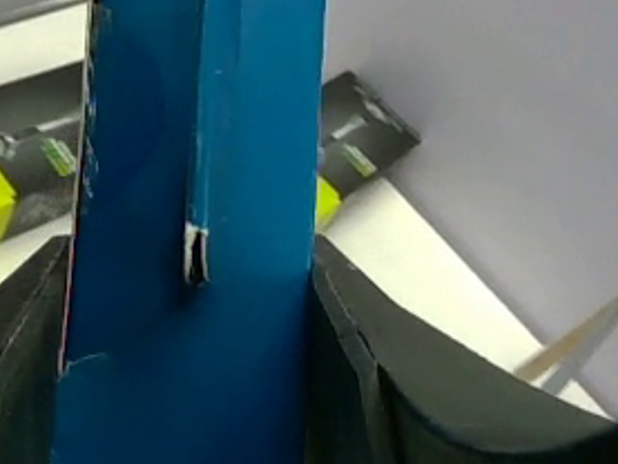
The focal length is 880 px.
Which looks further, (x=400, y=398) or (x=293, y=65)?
(x=293, y=65)

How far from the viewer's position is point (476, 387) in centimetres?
8.6

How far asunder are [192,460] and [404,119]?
0.725 m

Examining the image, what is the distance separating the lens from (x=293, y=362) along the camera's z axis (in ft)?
0.398

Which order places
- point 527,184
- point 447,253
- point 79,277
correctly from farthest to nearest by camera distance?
point 447,253 → point 527,184 → point 79,277

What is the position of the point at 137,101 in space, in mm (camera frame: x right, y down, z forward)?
(-24, -18, 118)

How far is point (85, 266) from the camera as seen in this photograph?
116mm

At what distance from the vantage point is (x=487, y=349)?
2.584 feet

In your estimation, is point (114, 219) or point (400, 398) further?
point (114, 219)

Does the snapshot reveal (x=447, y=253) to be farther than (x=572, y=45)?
Yes

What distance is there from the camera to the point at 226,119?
0.120m

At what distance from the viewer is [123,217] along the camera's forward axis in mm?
117

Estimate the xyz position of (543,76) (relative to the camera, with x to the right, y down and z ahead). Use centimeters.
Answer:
(18.5, -12.5, 71.9)

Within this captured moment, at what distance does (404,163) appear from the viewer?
2.770 ft

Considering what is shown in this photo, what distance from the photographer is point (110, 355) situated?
0.379ft

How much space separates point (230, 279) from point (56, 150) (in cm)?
53.3

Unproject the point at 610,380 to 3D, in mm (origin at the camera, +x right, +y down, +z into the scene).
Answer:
(253, 123, 807)

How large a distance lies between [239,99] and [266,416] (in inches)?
1.68

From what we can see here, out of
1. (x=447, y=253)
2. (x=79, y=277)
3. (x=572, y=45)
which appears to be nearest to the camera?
(x=79, y=277)

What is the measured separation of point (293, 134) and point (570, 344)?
54.1 cm

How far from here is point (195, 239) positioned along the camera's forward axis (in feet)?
0.373

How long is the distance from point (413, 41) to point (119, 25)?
68.5 cm

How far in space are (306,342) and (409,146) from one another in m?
0.697
